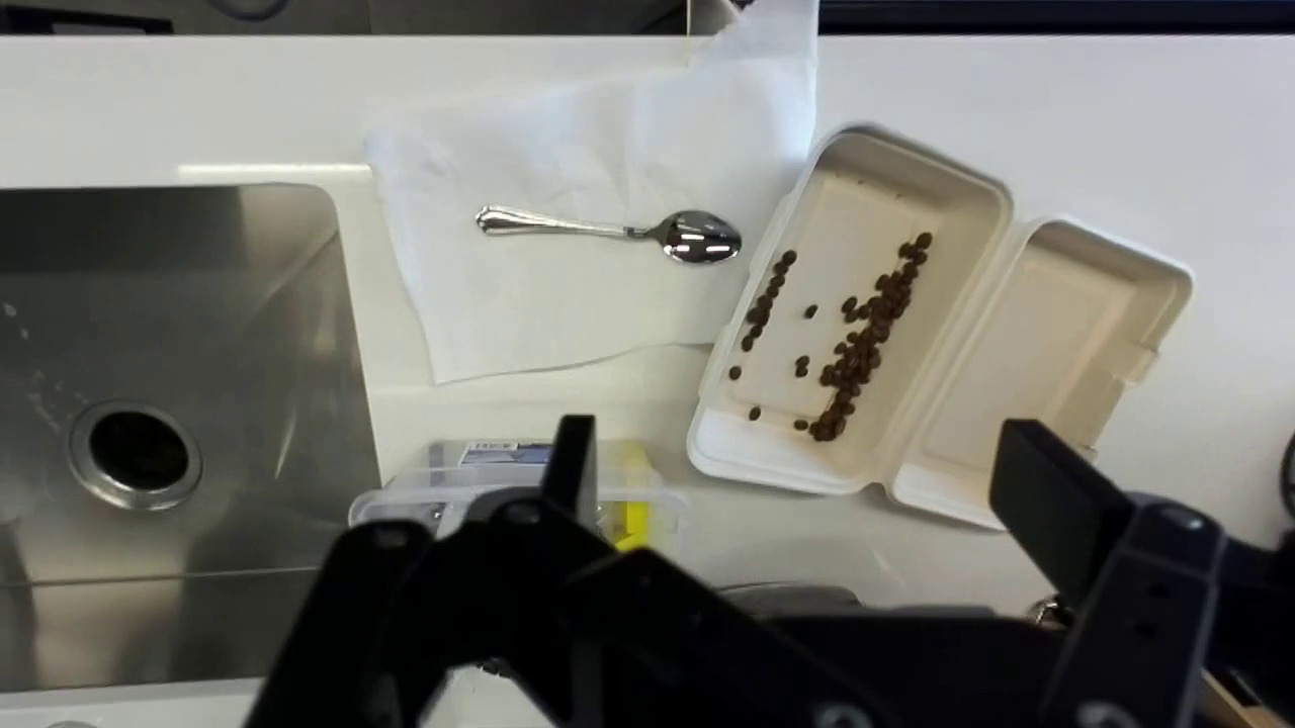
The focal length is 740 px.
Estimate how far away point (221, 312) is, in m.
0.49
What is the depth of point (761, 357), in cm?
51.8
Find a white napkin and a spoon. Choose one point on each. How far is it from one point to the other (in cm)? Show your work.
White napkin: pixel (622, 150), depth ≈ 46.9 cm
Spoon: pixel (699, 239), depth ≈ 48.4 cm
Offset in the image plane ≈ 7.3 cm
Depth offset = 48.4 − 46.9 = 1.5 cm
Straight-line distance = √(offset in the image plane² + depth offset²) = √(7.3² + 1.5²) = 7.5 cm
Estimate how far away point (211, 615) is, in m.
0.58
